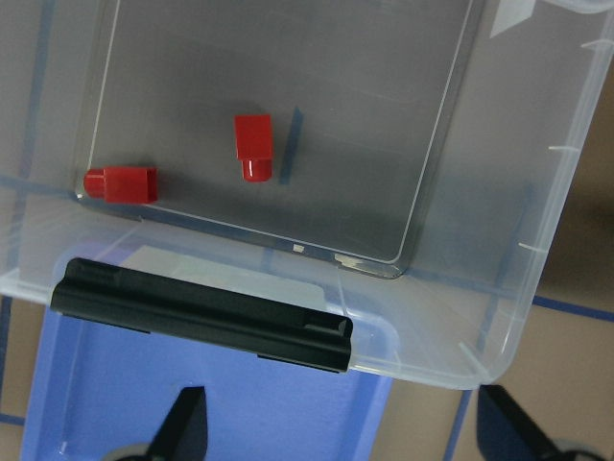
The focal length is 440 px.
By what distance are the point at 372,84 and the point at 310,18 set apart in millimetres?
82

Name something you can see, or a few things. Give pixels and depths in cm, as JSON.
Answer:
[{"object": "blue tray", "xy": [124, 403], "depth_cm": 45.4}]

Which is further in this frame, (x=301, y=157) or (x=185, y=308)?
(x=301, y=157)

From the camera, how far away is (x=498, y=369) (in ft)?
0.92

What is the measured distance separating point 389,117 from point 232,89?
0.488ft

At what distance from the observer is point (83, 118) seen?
1.335 feet

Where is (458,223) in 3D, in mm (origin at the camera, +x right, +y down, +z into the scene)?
(132, -6, 399)

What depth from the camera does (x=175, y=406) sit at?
0.13 m

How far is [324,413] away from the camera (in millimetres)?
467

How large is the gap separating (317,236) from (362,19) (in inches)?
8.10

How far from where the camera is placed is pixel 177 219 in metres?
0.43

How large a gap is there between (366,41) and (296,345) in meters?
0.29

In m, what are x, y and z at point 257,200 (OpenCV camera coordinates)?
(-0.051, -0.029, 0.428)

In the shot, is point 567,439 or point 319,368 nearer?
point 319,368

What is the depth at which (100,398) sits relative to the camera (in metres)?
0.45

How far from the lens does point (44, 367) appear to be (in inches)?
16.76

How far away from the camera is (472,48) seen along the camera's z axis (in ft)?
1.36

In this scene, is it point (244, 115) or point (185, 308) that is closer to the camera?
point (185, 308)
